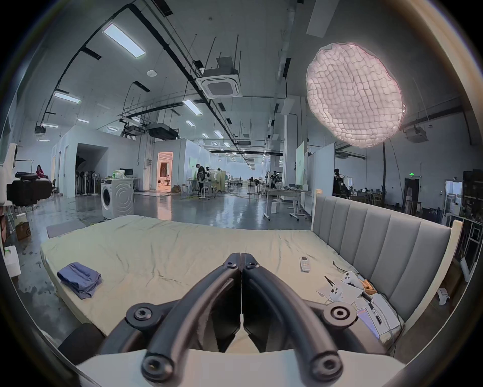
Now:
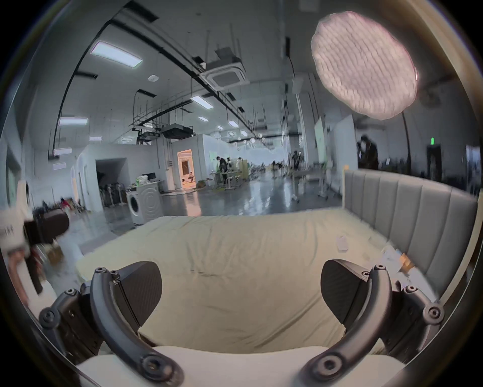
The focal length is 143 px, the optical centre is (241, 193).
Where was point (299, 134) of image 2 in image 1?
[281, 154]
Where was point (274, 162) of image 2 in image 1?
[251, 178]
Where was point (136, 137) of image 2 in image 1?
[122, 129]
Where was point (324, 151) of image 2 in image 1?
[302, 174]
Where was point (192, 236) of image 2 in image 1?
[158, 239]
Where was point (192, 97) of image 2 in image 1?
[184, 100]
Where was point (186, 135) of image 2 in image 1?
[171, 137]
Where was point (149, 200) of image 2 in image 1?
[122, 196]
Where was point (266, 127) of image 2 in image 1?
[250, 143]
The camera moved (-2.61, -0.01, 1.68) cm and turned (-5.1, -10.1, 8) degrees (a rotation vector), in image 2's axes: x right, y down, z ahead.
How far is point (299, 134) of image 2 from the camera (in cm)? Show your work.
Match in image 1: (281, 154)
Lens distortion: too large to triangulate
Depth: about 664.0 cm
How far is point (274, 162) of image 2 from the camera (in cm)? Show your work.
Match in image 1: (251, 178)
Lens distortion: small
With the camera's turn undone = (251, 178) rotated by (5.1, 10.1, -8) degrees = (274, 161)
Disparity in y = 161 - 162 = -1 px, too small to triangulate
Depth: about 704.9 cm
